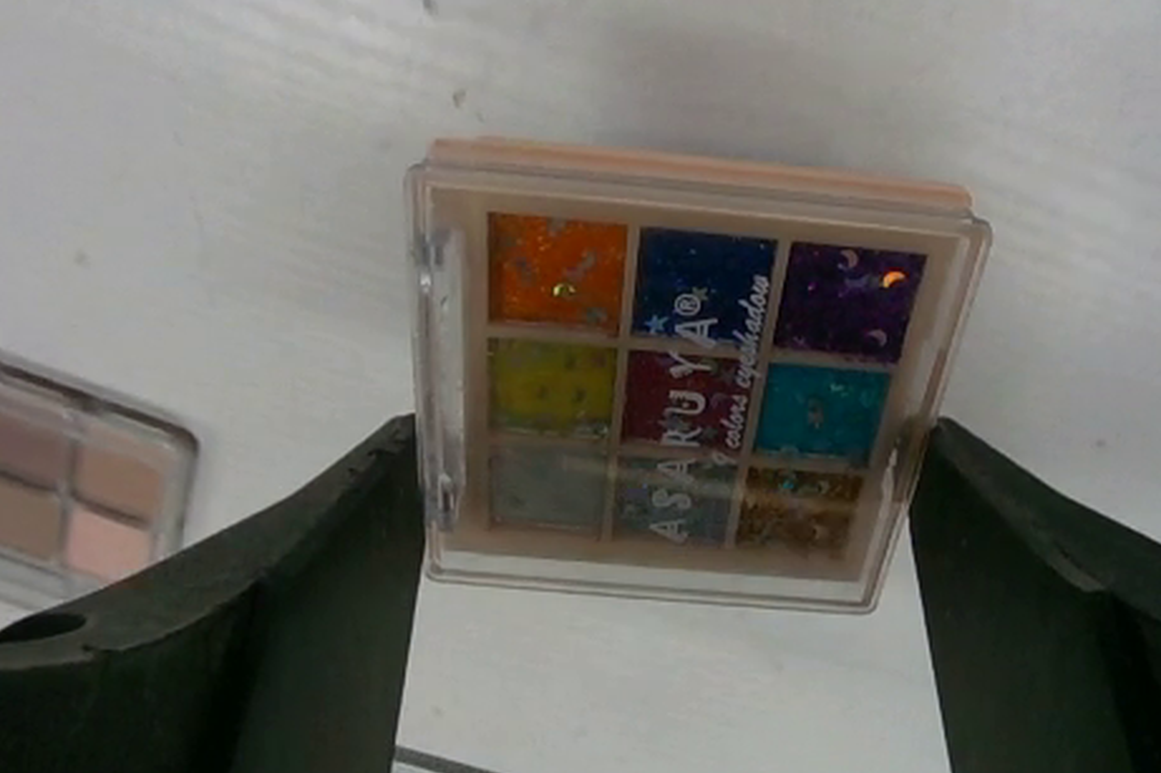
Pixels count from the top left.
Any idea how wide the multicoloured glitter palette located at column 681, row 356 is, in inches? Round it. Number only.

3

Which is closer to the camera if you compare the multicoloured glitter palette located at column 681, row 356 and the brown-toned eyeshadow palette located at column 21, row 487?

multicoloured glitter palette

If I drew a straight line from the brown-toned eyeshadow palette located at column 21, row 487 to the multicoloured glitter palette located at column 681, row 356, how long would it be, in inches? Round it. Number only.

6

